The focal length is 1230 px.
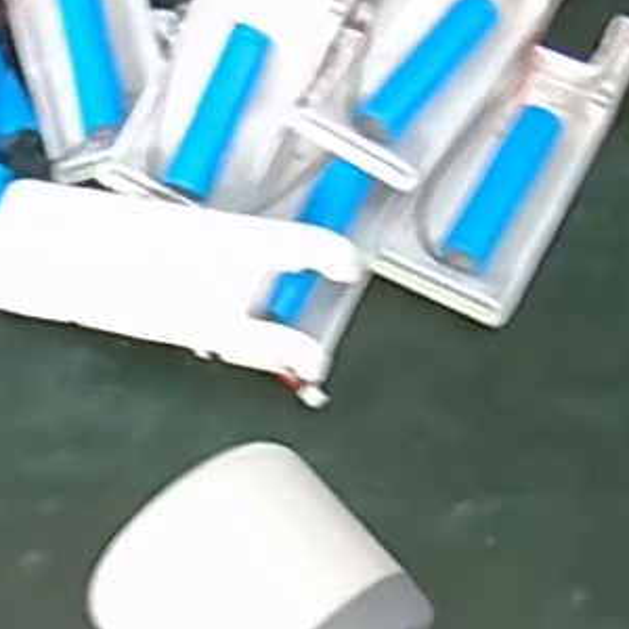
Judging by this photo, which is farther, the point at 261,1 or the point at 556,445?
the point at 261,1

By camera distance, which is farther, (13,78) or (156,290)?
(13,78)

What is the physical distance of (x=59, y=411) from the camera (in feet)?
1.077

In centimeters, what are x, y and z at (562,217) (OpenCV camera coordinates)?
(6.9, -2.7, 34.2)

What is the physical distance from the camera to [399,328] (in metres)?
0.334

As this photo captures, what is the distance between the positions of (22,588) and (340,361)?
0.100 meters

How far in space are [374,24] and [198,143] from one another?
0.209 feet

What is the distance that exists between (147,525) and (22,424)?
7.9cm

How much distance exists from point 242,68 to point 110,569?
14.8 centimetres

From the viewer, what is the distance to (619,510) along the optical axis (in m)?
0.311

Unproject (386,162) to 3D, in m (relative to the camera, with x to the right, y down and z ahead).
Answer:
(0.019, -0.041, 0.329)

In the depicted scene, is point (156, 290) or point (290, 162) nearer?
point (156, 290)

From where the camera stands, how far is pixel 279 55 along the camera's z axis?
0.353 meters

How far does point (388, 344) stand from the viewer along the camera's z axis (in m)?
0.332

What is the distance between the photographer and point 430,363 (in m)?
0.330

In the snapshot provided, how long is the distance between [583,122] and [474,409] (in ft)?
0.300

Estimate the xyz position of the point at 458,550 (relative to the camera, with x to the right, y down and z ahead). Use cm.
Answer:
(3.6, 5.9, 30.8)

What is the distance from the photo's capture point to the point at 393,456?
0.318m

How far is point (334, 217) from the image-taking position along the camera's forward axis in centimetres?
33.3

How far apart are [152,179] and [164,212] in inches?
0.71

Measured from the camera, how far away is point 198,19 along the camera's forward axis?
1.145ft
